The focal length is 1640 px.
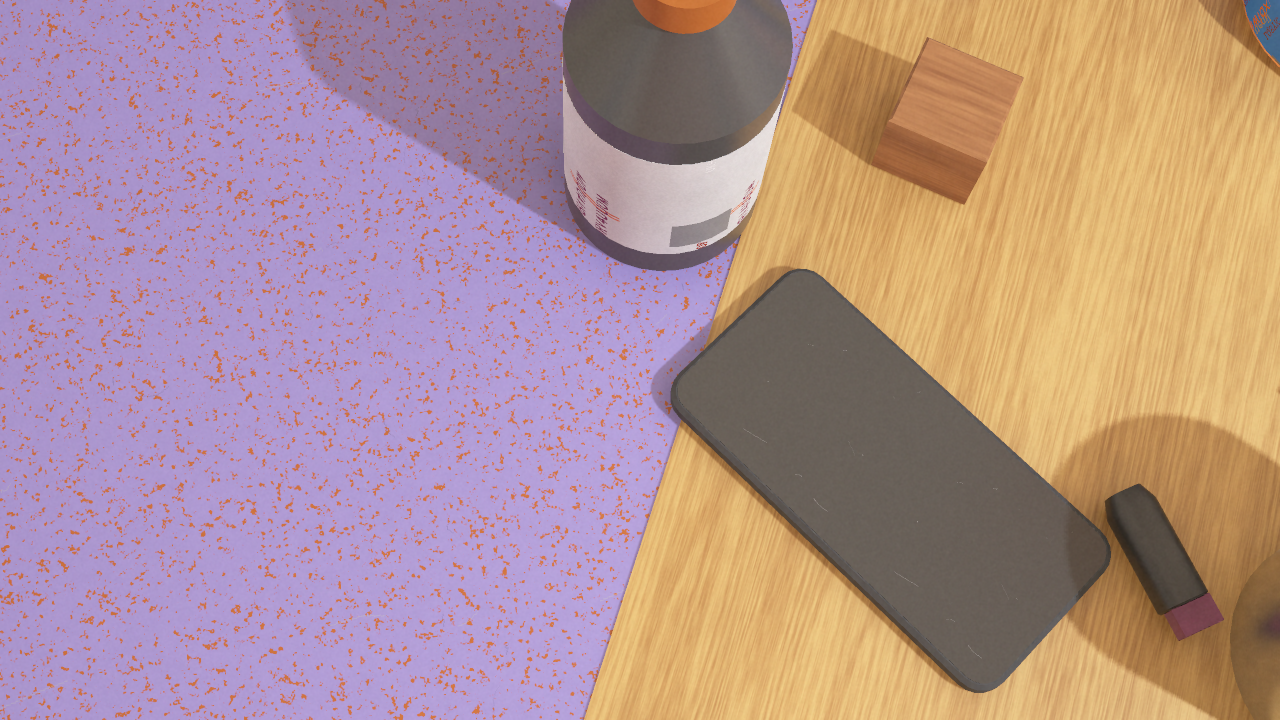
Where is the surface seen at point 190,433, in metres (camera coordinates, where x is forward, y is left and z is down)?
(0.533, 0.146, 0.024)

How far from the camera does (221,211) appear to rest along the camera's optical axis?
55.9cm

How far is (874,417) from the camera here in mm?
534

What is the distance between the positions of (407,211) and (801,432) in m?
0.155

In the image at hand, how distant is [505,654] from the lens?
1.686ft

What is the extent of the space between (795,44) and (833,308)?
0.105 metres

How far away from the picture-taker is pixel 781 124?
1.893ft

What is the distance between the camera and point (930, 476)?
529 millimetres

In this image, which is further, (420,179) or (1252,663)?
(420,179)

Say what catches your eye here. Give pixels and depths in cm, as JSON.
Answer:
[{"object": "plug", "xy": [1161, 561], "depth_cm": 51.5}, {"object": "block", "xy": [946, 120], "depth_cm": 54.1}]

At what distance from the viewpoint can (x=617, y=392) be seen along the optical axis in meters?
0.543

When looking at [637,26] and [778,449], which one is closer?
[637,26]

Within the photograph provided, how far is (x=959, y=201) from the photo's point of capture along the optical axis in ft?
1.863

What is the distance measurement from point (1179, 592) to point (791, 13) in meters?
0.242

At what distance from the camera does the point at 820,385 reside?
537 millimetres

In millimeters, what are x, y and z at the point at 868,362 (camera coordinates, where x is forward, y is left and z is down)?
(541, -75, 1)

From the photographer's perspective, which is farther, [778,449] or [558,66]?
[558,66]

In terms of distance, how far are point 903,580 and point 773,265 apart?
116mm
